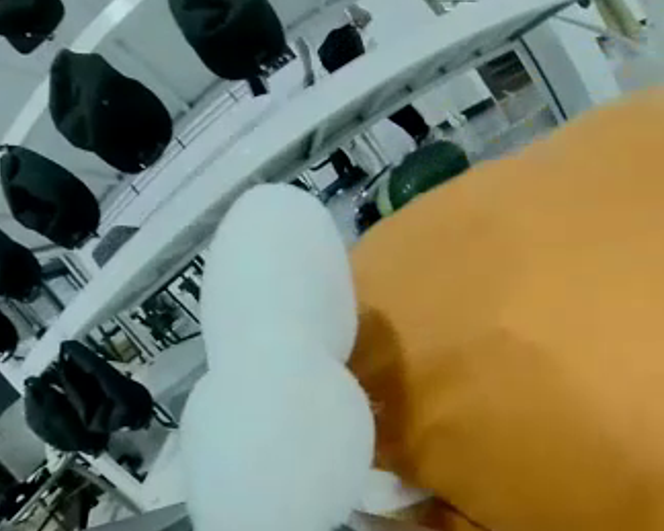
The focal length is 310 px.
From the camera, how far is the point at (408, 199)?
79.1 centimetres
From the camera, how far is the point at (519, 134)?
117.5 centimetres
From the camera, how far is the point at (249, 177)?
51.0 centimetres
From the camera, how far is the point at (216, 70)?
46.4 centimetres
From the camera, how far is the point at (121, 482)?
56.9 centimetres
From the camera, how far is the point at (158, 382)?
75.1 centimetres
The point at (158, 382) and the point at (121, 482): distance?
31.4 centimetres
